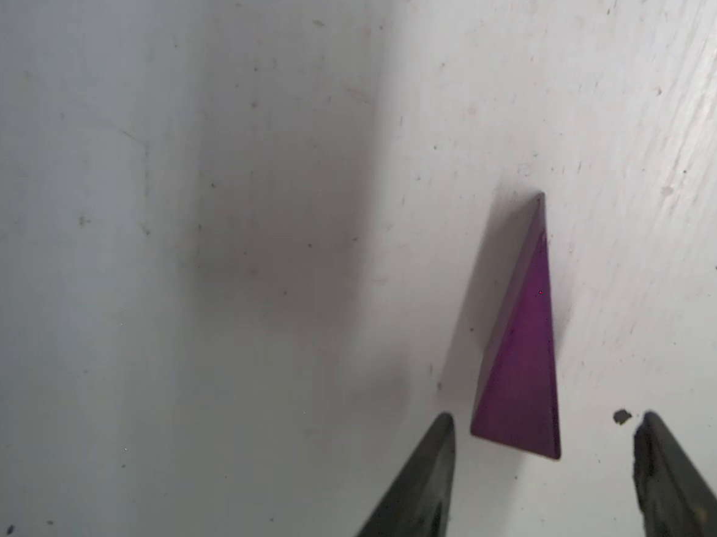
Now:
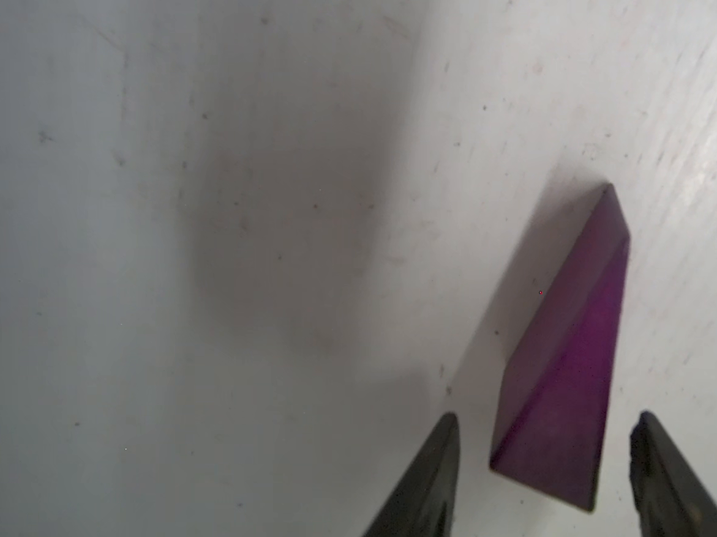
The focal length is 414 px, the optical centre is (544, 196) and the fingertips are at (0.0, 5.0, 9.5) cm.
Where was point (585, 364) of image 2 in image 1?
[530, 334]
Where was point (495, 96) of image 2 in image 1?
[442, 137]
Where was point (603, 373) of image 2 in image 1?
[544, 338]
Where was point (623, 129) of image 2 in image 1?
[547, 149]
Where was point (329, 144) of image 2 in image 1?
[315, 194]
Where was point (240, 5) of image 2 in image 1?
[234, 96]
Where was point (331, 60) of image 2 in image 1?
[309, 128]
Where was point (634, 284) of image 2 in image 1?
[576, 271]
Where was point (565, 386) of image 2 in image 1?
[517, 354]
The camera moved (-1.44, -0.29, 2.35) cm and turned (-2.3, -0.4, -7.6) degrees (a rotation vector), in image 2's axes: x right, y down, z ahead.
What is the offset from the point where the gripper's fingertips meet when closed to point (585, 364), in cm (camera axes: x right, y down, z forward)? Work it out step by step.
Same point in image 1: (530, 334)
Lens distortion: small
Corrected for the turn = (530, 334) rotated by (2.3, 0.4, 7.6) degrees = (516, 313)
Shift in x = 516 - 585 = -69 px
Pixels from centre = 516 - 544 = -28 px
Depth = (focal length * move right - pixels from centre * move ahead) / shift = (414 * (-1.44) - (-28) * 2.35) / (-69) = (-596.16 - (-65.8)) / (-69) = -530.36 / (-69) = 7.7 cm
Right of the camera ≈ 0.8 cm
Down from the camera ≈ 2.9 cm
From the fingertips = (right, down, depth) - fingertips = (0.8, 2.9, 7.7) - (0.0, 5.0, 9.5) = (0.8, -2.1, -1.8) cm
Would the fingertips close on that exact spot? no
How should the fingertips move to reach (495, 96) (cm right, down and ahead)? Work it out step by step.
Same point in image 1: (442, 137)
Lens distortion: small
Corrected for the turn = (442, 137) rotated by (2.3, 0.4, 7.6) degrees = (454, 107)
Shift in x = 454 - 495 = -41 px
Pixels from centre = 454 - 544 = -90 px
Depth = (focal length * move right - pixels from centre * move ahead) / shift = (414 * (-1.44) - (-90) * 2.35) / (-41) = (-596.16 - (-211.5)) / (-41) = -384.66 / (-41) = 9.4 cm
Right of the camera ≈ -1.1 cm
Down from the camera ≈ -2.1 cm
From the fingertips = (right, down, depth) - fingertips = (-1.1, -2.1, 9.4) - (0.0, 5.0, 9.5) = (-1.1, -7.1, -0.1) cm
Would the fingertips close on that exact spot? no
